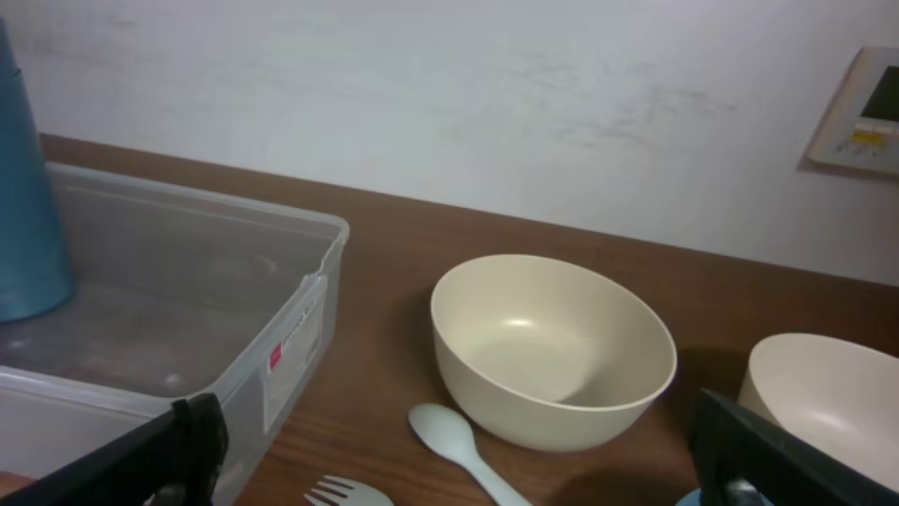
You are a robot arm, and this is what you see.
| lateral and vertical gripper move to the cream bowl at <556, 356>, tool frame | 9 cm to the right and 16 cm down |
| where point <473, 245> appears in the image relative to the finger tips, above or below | above |
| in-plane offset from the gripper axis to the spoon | 0 cm to the left and 15 cm down |
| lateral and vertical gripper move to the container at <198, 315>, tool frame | 20 cm to the left and 13 cm down |
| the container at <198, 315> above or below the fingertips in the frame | above |
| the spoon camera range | 29 cm |
